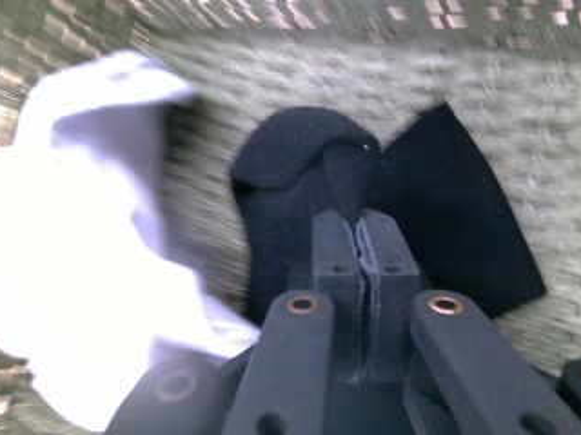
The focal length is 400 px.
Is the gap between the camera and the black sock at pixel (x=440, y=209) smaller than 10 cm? No.
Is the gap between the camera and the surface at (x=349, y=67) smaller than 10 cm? No.
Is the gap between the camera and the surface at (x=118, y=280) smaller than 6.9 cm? No.
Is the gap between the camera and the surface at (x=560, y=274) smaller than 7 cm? No.
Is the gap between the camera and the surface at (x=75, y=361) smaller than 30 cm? Yes.
